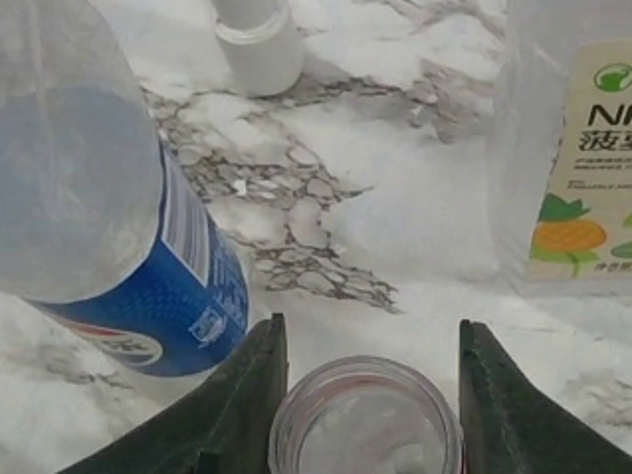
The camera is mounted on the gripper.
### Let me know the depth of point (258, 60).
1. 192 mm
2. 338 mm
2.

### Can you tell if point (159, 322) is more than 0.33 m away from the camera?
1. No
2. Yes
1.

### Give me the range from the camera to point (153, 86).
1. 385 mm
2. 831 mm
1.

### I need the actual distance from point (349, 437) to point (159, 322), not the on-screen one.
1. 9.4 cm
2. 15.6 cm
1.

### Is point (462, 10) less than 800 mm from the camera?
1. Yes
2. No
1.

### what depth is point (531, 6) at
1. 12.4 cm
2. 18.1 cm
2.

